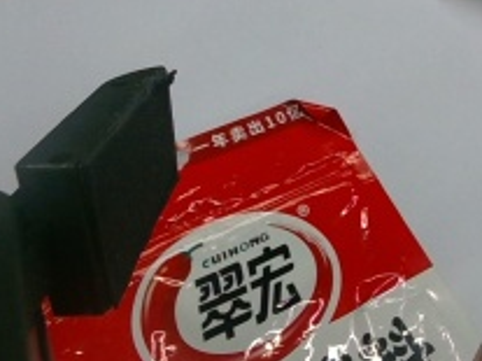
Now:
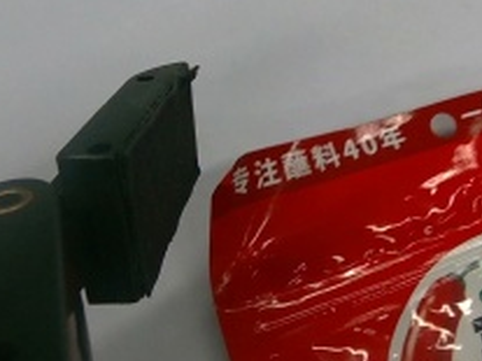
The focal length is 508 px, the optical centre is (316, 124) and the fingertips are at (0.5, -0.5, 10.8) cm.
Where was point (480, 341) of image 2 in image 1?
[199, 292]
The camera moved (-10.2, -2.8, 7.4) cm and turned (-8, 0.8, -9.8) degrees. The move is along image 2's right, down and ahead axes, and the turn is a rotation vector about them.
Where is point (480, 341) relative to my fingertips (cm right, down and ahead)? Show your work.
Same point in image 1: (199, 292)
Lens distortion: small
Corrected for the turn = (199, 292) rotated by (8, -0.8, 9.8) degrees = (175, 195)
Shift in x = 175 − 480 = -305 px
Pixels from centre = 175 − 316 = -141 px
Depth = (focal length × move right − pixels from centre × move ahead) / shift = (508 × (-10.2) − (-141) × 7.4) / (-305) = (-5181.6 − (-1043.4)) / (-305) = -4138.2 / (-305) = 13.6 cm
Right of the camera = (x − centre x) × depth / focal length = (480 − 316) × 13.6 / 508 = 4.4 cm
Down from the camera = (y − centre y) × depth / focal length = (341 − 124) × 13.6 / 508 = 5.8 cm
From the fingertips = (right, down, depth) − fingertips = (4.4, 5.8, 13.6) − (0.5, -0.5, 10.8) = (3.9, 6.3, 2.8) cm
Would closing now pinch that exact spot? no
